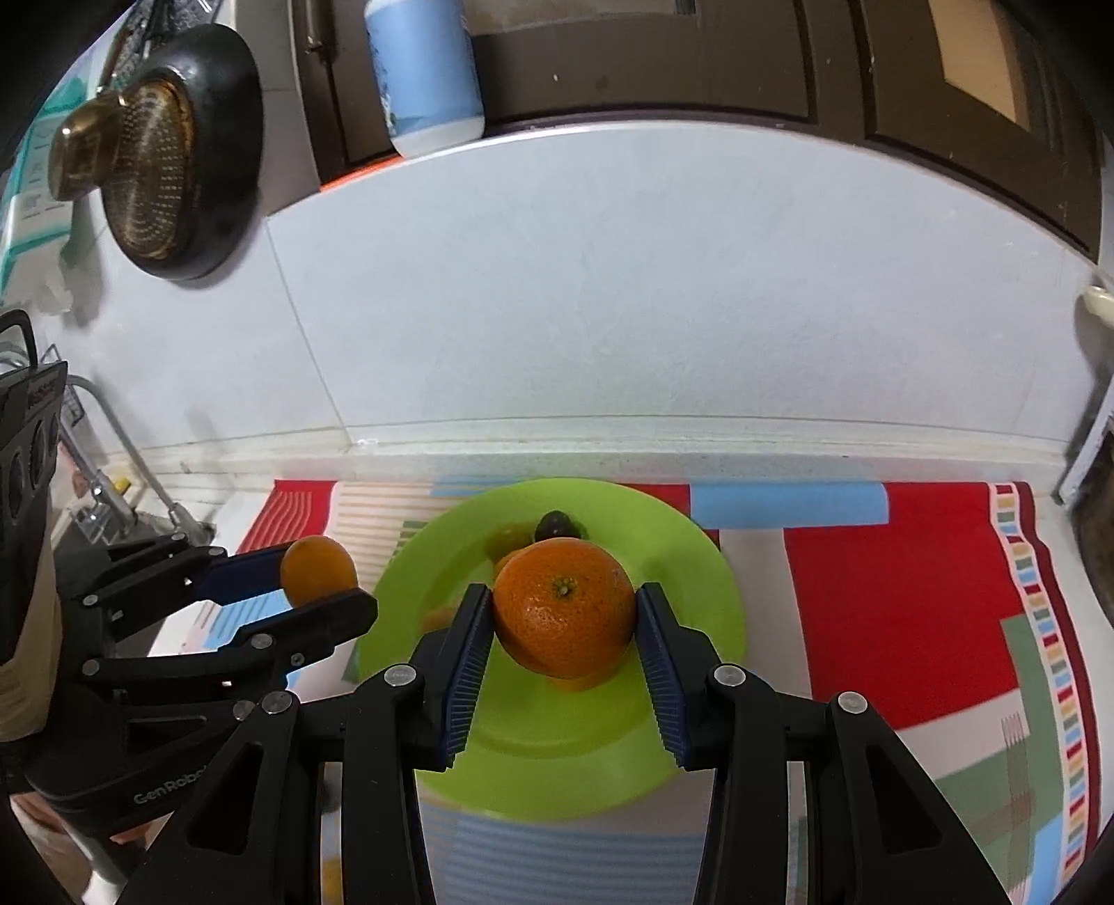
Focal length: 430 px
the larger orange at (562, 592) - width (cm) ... 3.8
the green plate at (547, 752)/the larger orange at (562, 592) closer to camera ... larger orange
